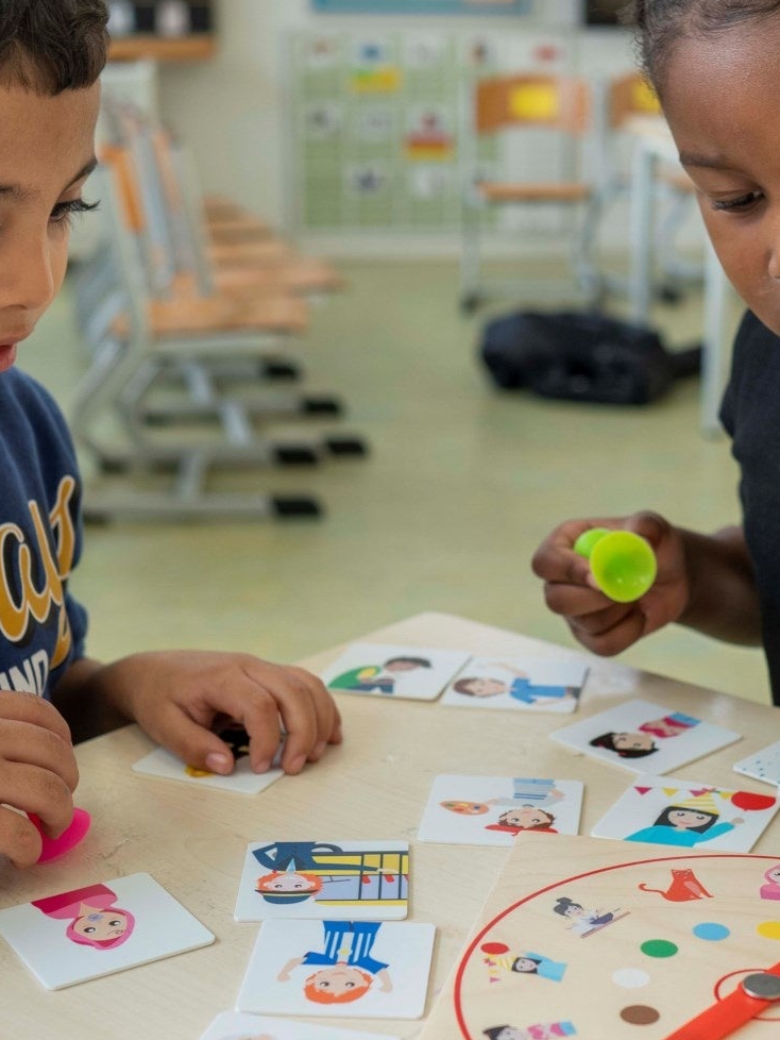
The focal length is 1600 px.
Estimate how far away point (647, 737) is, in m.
0.845
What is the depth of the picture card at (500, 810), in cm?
76.4
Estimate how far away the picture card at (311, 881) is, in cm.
69.2
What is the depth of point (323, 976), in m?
0.617
